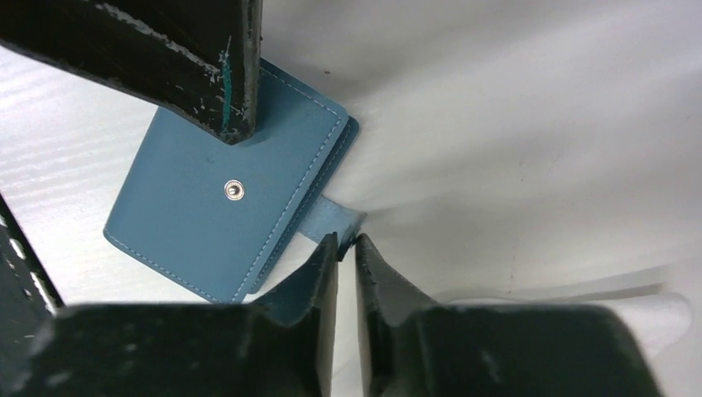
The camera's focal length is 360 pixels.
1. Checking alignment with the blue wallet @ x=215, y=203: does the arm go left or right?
left
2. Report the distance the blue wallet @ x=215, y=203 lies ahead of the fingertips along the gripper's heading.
0.014 m
